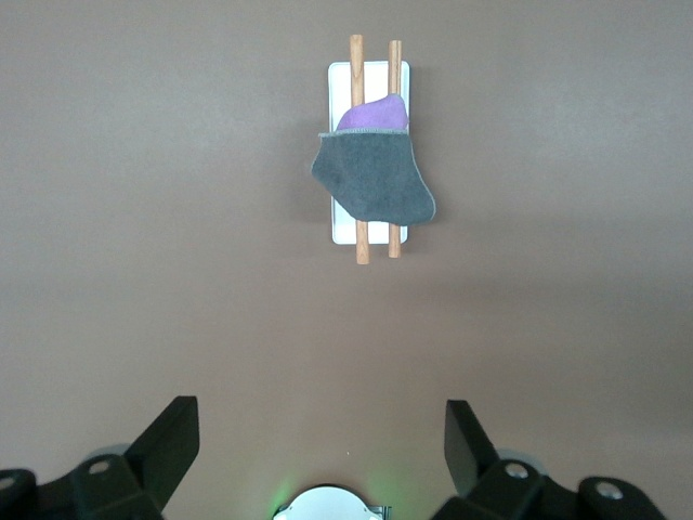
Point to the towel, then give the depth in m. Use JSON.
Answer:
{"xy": [373, 172], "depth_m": 0.456}

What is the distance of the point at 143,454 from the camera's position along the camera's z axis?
0.378 feet

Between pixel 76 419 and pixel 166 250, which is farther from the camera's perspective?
pixel 76 419

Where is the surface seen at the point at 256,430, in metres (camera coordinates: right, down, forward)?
(-0.153, 0.271, 0.683)

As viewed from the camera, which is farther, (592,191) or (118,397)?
(118,397)

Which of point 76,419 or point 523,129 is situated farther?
point 76,419

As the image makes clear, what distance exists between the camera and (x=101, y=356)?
2.149ft

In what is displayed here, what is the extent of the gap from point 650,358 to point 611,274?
156 millimetres

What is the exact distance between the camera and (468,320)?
2.084 ft

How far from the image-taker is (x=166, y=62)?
21.90 inches

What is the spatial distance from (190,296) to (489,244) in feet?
1.481

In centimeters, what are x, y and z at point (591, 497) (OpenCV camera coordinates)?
(5.6, 5.4, 9.6)

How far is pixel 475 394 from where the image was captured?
2.177ft

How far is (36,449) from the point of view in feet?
2.278

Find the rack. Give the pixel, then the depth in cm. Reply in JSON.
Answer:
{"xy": [362, 250], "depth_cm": 48.1}

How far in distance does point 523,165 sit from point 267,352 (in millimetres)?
465

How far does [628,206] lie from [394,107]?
38.5cm

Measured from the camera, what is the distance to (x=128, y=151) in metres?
0.583

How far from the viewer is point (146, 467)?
0.116m
